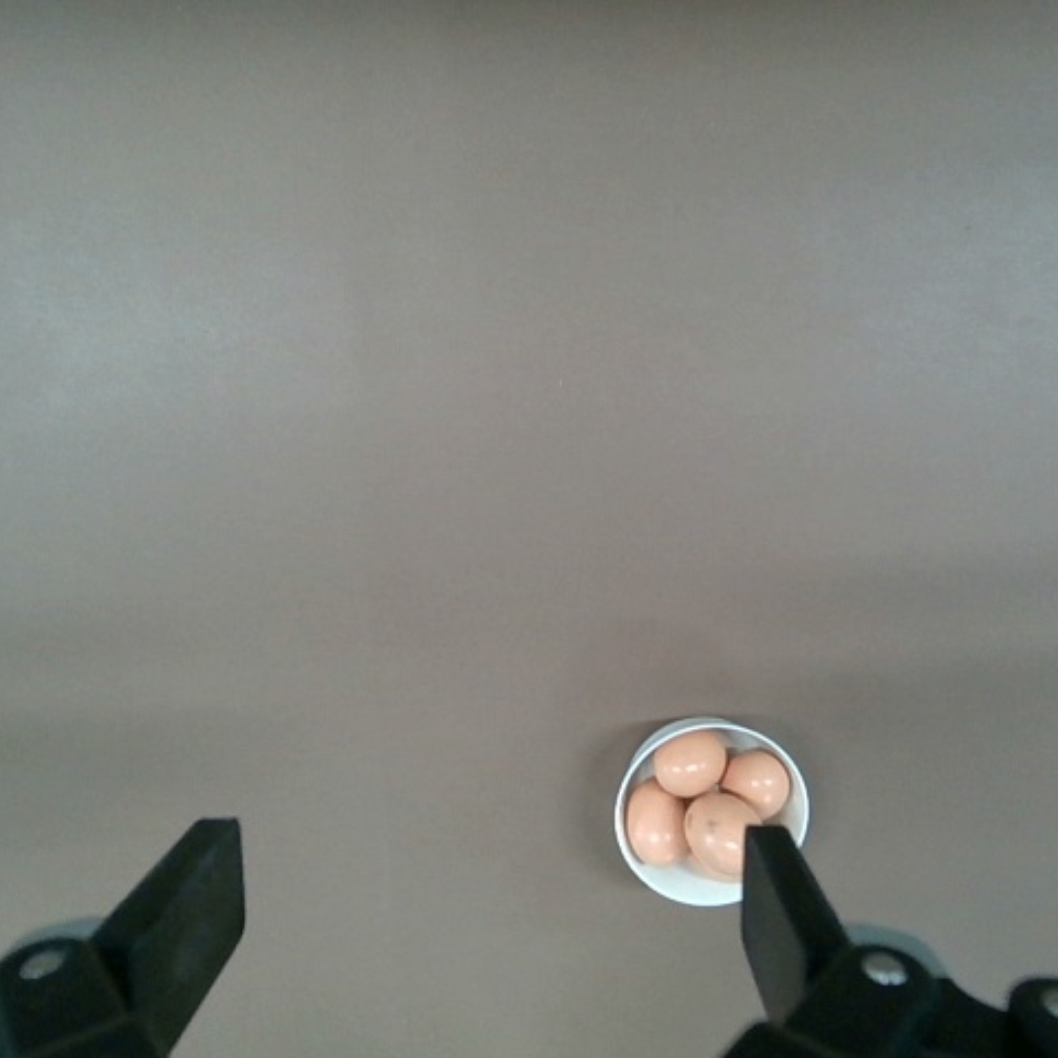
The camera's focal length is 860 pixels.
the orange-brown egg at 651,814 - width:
0.033 m
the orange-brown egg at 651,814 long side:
0.049 m
